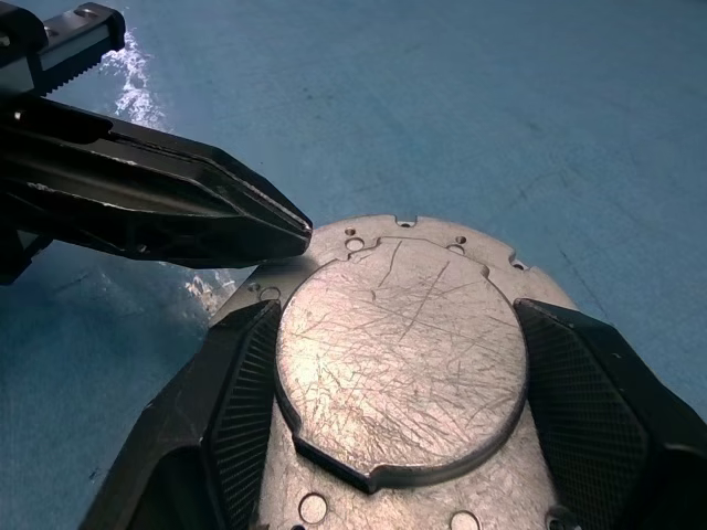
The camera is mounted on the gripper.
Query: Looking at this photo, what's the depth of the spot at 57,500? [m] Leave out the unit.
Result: 0.114
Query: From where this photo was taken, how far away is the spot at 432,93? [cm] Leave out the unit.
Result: 24.5
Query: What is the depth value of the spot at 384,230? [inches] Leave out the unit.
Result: 4.9
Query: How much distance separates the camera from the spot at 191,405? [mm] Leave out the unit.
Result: 65
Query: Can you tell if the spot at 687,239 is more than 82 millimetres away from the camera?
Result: yep
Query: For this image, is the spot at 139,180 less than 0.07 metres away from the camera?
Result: nope
